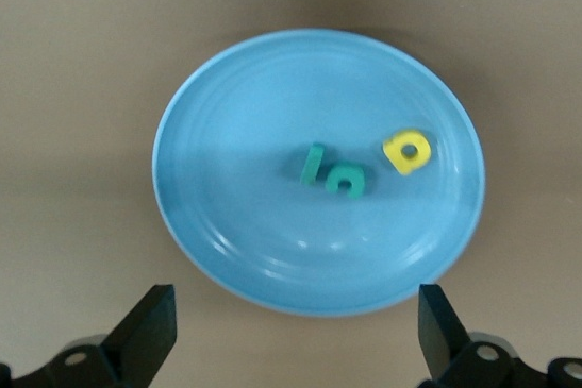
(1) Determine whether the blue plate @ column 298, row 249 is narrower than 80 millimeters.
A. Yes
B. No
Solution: B. No
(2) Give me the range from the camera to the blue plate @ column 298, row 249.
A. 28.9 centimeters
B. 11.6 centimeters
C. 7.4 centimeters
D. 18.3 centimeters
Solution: A. 28.9 centimeters
